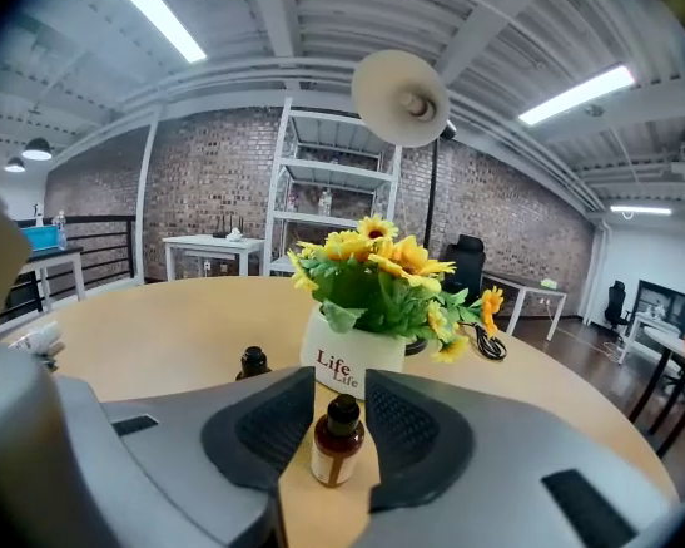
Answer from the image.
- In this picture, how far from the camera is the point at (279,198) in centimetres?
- 199 cm.
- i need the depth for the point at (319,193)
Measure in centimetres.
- 201 cm.
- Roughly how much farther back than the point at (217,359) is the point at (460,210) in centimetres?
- 194 cm.
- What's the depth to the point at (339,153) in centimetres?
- 193 cm.
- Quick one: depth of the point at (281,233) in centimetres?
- 205 cm.
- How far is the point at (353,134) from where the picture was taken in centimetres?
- 152 cm.
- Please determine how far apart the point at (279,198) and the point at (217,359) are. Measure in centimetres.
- 209 cm.
